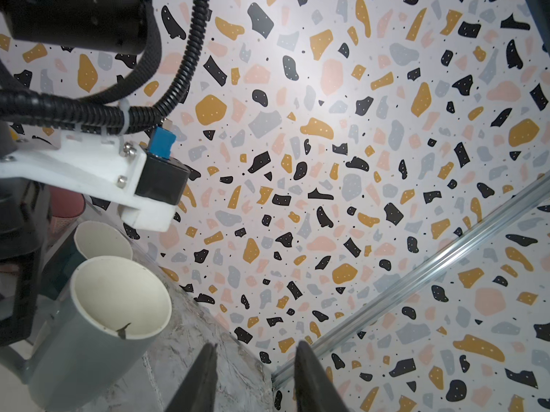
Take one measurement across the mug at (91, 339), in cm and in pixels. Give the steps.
Physical size: about 7.0 cm
Edge pixels: (61, 301), (120, 377)
Size in pixels = sqrt((120 - 61)^2 + (377 - 301)^2) = 96 px
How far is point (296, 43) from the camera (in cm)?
49.6
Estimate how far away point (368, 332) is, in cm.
64.8
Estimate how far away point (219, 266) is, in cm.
63.4
